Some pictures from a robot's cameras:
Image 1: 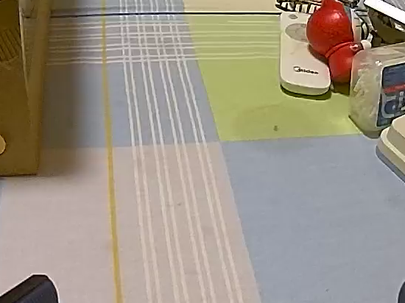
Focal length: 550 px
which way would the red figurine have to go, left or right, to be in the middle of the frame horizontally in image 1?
left
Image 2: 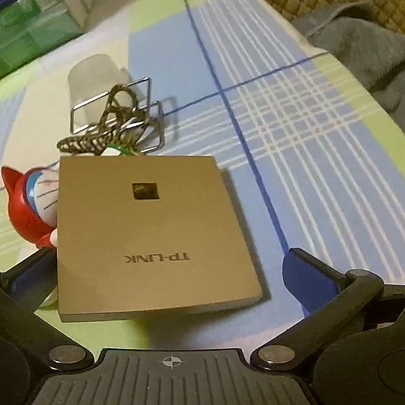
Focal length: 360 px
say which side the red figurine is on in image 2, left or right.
left
